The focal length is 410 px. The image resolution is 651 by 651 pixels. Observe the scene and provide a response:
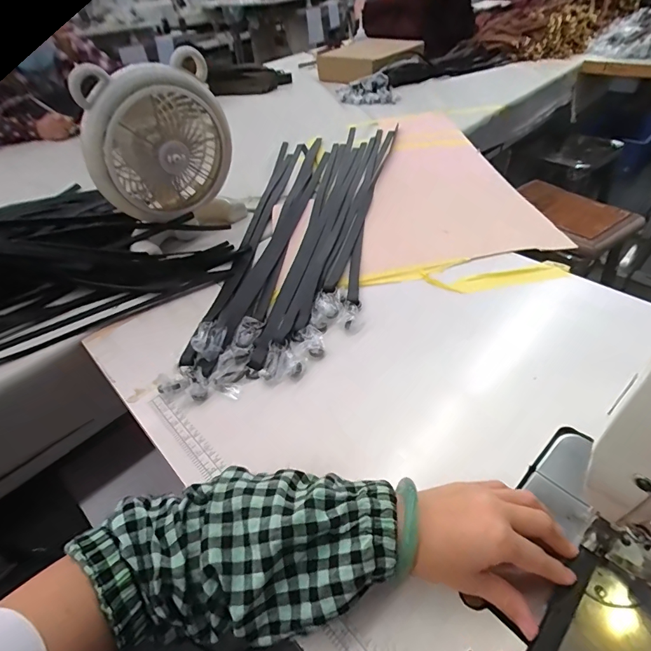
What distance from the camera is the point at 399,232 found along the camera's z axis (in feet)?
2.08

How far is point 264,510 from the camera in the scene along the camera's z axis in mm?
294

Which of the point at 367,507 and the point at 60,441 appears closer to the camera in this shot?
the point at 367,507

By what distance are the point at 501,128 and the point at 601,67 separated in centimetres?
49.0

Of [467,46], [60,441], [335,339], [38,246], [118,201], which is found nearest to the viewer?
[335,339]

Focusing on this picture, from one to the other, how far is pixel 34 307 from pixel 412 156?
72.8 centimetres

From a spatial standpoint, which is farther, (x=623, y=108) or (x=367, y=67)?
(x=623, y=108)

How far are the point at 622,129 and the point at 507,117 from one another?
68.18 inches

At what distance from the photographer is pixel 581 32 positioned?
129.9cm

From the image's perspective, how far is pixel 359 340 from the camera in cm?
50.6

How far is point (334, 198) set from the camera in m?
0.75

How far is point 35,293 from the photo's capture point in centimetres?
61.8

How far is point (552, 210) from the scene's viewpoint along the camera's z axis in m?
1.09

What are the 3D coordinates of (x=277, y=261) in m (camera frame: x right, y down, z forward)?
(-0.074, -0.099, 0.627)

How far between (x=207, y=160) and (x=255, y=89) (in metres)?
0.70

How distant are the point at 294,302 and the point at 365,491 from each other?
0.29 m

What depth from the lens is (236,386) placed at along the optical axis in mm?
464

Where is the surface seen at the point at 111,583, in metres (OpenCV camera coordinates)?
(-0.143, 0.173, 0.271)

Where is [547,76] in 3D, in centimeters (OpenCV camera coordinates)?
(64.9, -72.7, 118.3)

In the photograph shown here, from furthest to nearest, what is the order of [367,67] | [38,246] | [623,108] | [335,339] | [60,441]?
[623,108], [367,67], [38,246], [60,441], [335,339]

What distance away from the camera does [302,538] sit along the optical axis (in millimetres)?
279

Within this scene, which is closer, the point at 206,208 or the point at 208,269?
the point at 208,269

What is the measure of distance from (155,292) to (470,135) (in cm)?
82.6
